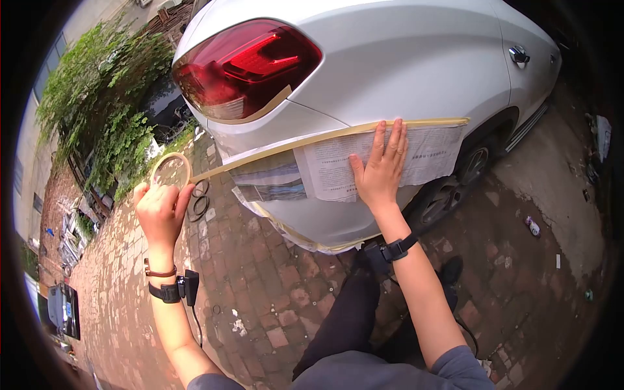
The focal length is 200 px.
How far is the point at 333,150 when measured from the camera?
35.9cm

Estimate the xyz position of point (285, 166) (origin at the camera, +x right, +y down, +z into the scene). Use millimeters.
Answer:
(-68, -56, 383)

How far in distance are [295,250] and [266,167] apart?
0.951 metres

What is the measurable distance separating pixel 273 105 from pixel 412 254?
35.6cm

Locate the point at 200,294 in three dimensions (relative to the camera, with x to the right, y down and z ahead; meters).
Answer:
(-0.934, 0.779, 1.225)

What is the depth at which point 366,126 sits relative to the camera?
1.083 ft

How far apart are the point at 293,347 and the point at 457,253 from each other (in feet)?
3.733

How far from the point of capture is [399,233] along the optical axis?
35.2 cm

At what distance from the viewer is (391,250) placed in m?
0.358

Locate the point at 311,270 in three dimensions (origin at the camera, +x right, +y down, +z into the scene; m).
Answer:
(-0.054, 0.448, 1.138)

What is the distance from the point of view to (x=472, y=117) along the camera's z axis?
0.364 m

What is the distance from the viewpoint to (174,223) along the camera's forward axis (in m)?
0.259

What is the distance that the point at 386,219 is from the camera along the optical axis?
1.194 feet

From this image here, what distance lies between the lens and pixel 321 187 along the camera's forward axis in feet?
1.337

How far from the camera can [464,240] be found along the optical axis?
3.399 feet

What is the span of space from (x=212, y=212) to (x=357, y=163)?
1.648 meters

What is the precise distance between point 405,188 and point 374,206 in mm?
126
